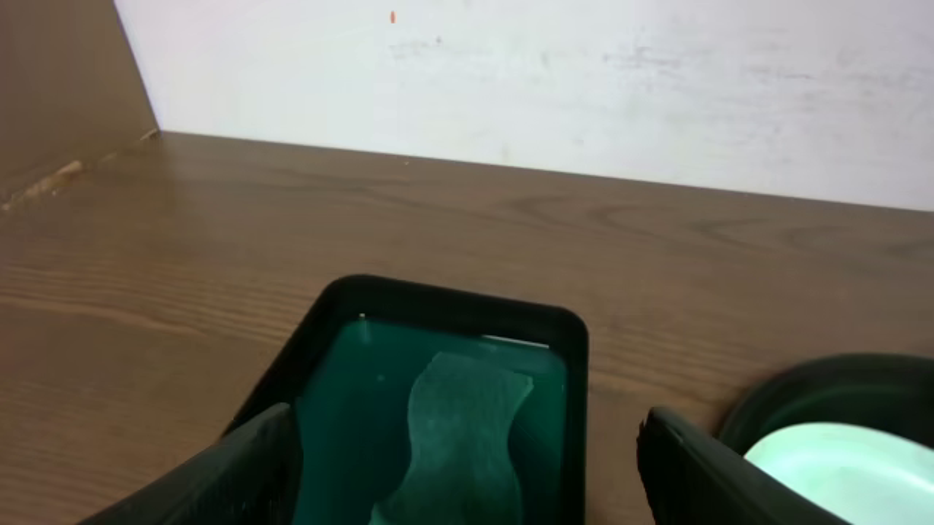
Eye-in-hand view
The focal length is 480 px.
Suppose you drive the end effector forward by 5 centimetres. Would you still come up short of the green sponge?
[A] No
[B] Yes
Answer: B
Estimate the sideways and vertical offset of the green sponge from the gripper's line of sight.
[A] left by 1 centimetre / up by 14 centimetres
[B] left by 1 centimetre / down by 14 centimetres
Answer: B
